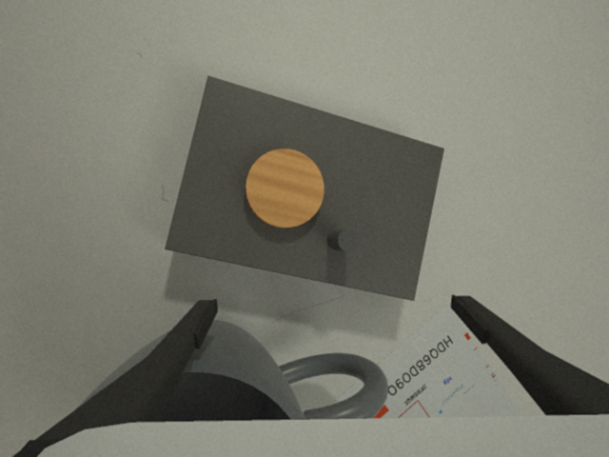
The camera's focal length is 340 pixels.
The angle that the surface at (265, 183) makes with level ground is 0 degrees.
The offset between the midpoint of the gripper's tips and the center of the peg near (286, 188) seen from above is 48 millimeters.
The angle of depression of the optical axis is 78 degrees.
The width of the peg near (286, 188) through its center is 37 millimeters.
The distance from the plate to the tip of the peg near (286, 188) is 7 millimeters.
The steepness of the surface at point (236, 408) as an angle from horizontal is 0 degrees.
